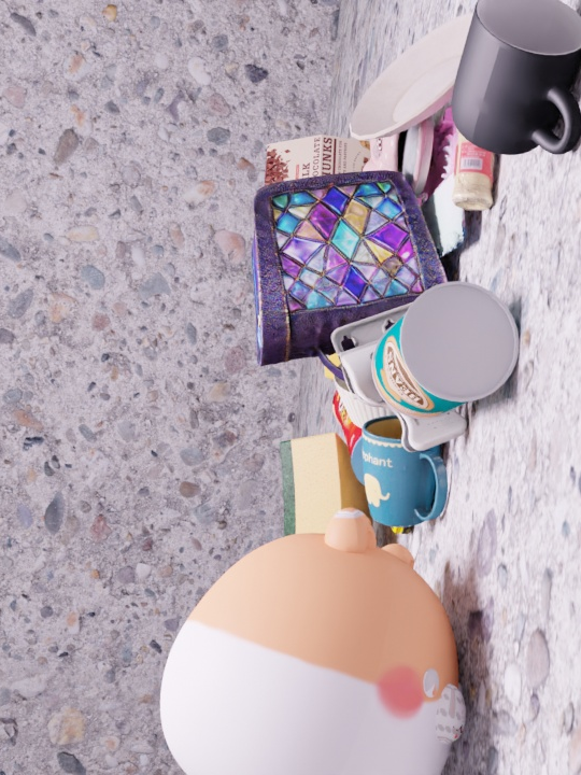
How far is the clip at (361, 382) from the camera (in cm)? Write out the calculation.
Endpoints: (371, 316), (420, 450)
Actual size: about 14.0 cm
Size in pixels = sqrt((420 - 371)^2 + (450 - 316)^2) = 143 px
Focal length: about 990 px
Depth = focal length * actual size / size in pixels = 990 * 14.0 / 143 = 96.9 cm
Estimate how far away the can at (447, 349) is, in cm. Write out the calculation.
Endpoints: (373, 354), (518, 354)
Actual size: about 12.8 cm
Size in pixels = 518 - 373 = 145 px
Depth = focal length * actual size / size in pixels = 990 * 12.8 / 145 = 87.4 cm
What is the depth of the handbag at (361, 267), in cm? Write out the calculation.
Endpoints: (254, 275), (446, 276)
Actual size: about 21.2 cm
Size in pixels = sqrt((446 - 254)^2 + (276 - 275)^2) = 192 px
Depth = focal length * actual size / size in pixels = 990 * 21.2 / 192 = 109.3 cm
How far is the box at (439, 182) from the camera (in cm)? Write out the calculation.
Endpoints: (440, 114), (455, 251)
Actual size: about 15.1 cm
Size in pixels = sqrt((455 - 440)^2 + (251 - 114)^2) = 138 px
Depth = focal length * actual size / size in pixels = 990 * 15.1 / 138 = 108.3 cm
